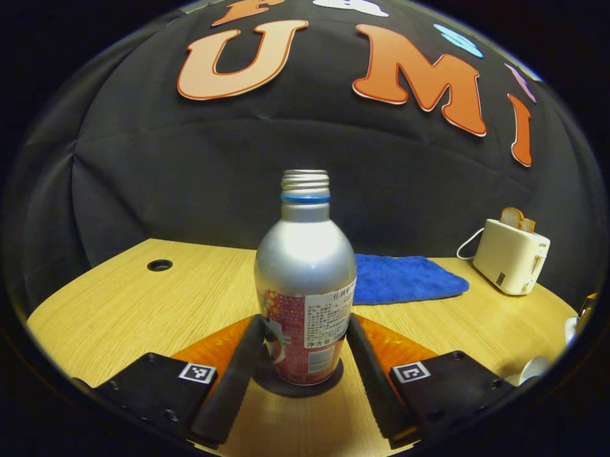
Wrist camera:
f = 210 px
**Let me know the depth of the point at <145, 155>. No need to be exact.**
0.35 metres

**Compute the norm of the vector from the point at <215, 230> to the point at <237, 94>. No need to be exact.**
0.35 metres

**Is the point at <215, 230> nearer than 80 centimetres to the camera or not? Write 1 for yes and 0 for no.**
1

